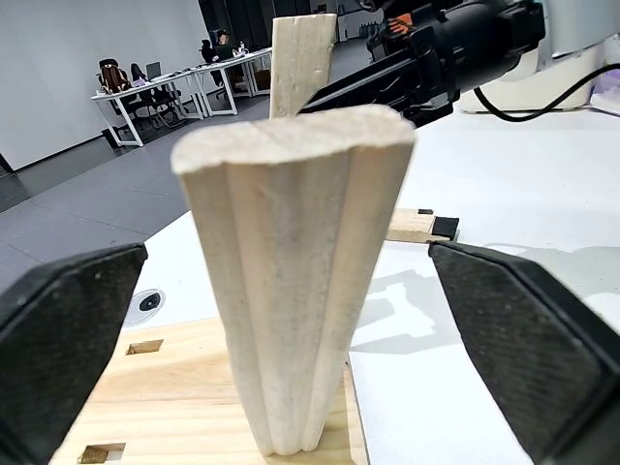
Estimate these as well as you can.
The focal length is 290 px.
- Where along the depth axis is the spot at pixel [288, 326], counting from the camera?
a: 3.0 inches b: 8.4 inches c: 4.2 inches d: 6.0 inches
- c
- From the camera's point of view, which is nearer: the spot at pixel [58, 415] or the spot at pixel [445, 83]?
a: the spot at pixel [58, 415] b: the spot at pixel [445, 83]
- a
- the spot at pixel [455, 305] or the spot at pixel [307, 332] nearer to camera
a: the spot at pixel [455, 305] b: the spot at pixel [307, 332]
- a
- Quick one: depth of the spot at pixel [96, 277]?
a: 2.9 inches b: 5.3 inches
- a
- How far are the spot at pixel [288, 326] and the spot at pixel [445, 83] from each other?
a: 7.2 inches b: 4.8 inches
- a
